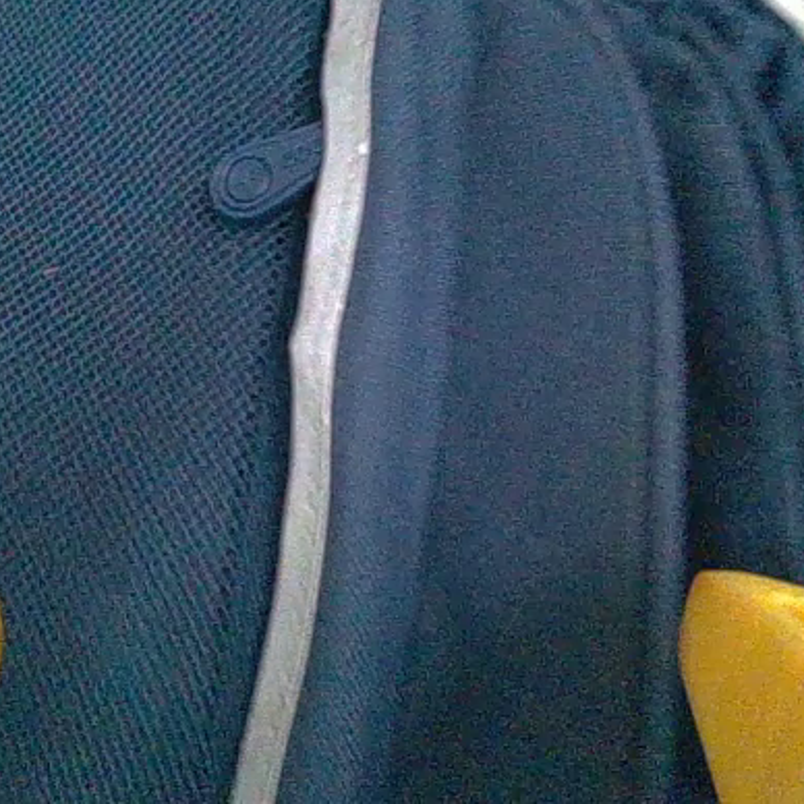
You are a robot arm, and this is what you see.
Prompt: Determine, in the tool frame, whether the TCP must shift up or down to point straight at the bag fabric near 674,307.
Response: up

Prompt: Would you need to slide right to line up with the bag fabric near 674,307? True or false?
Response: true

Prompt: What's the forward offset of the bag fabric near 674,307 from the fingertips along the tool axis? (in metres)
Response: about 0.039 metres

